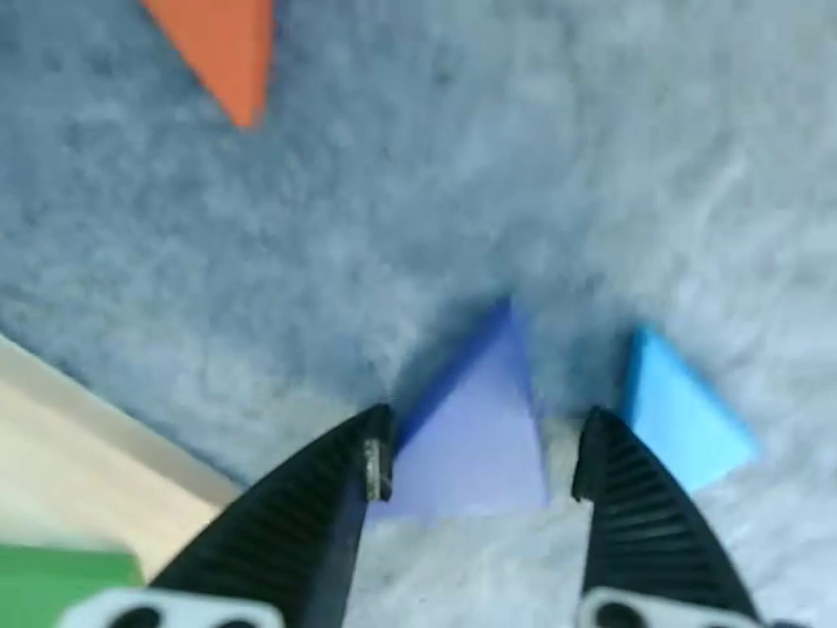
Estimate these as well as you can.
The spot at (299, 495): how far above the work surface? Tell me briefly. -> Its height is 3.1 centimetres.
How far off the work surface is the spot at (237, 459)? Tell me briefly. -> Its height is 0.0 centimetres.
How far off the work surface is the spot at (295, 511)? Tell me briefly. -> It's 3.4 centimetres up.
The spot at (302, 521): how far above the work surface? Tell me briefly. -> It's 3.5 centimetres up.
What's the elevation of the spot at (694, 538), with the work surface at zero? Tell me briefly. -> It's 3.8 centimetres up.
